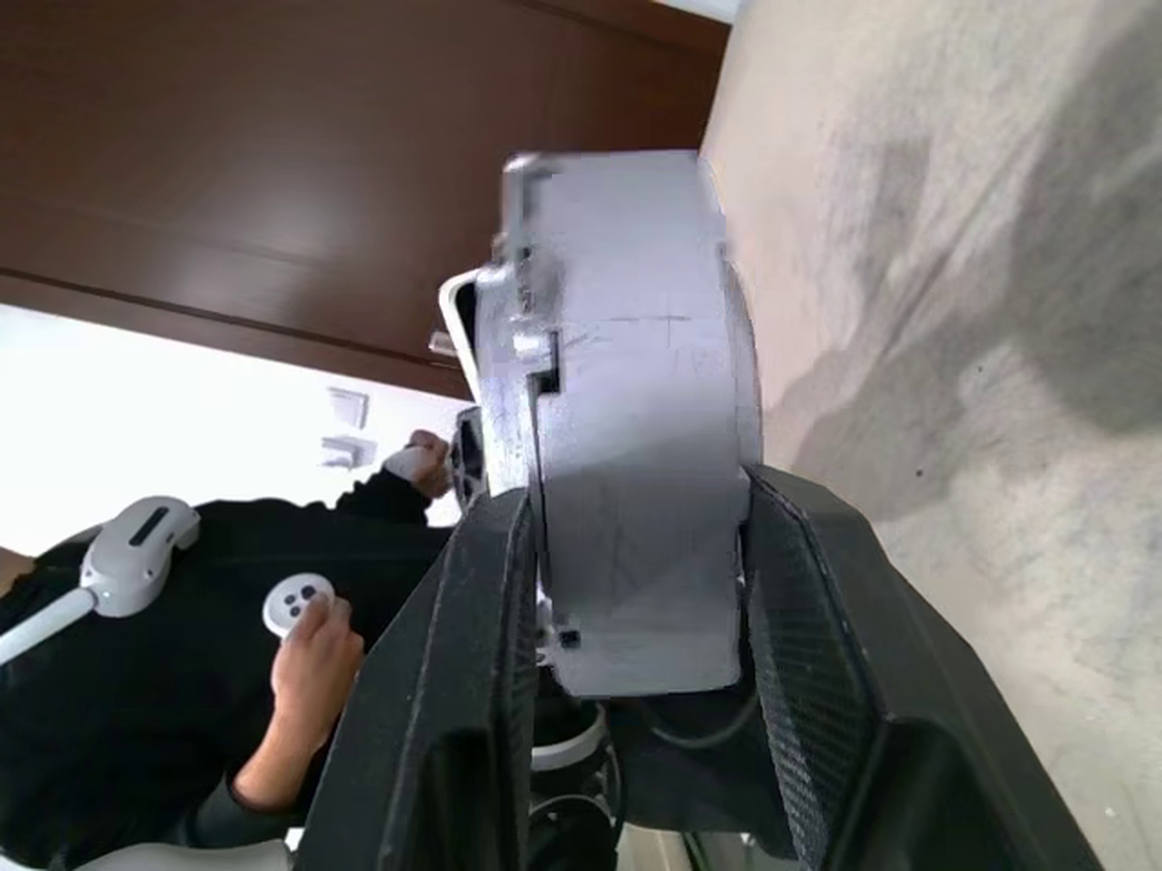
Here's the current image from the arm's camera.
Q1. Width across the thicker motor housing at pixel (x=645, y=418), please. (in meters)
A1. Approx. 0.038 m.

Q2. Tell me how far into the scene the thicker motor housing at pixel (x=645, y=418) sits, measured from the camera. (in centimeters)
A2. Approx. 9.2 cm.

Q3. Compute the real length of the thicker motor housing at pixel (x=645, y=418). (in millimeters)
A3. Approx. 82 mm.

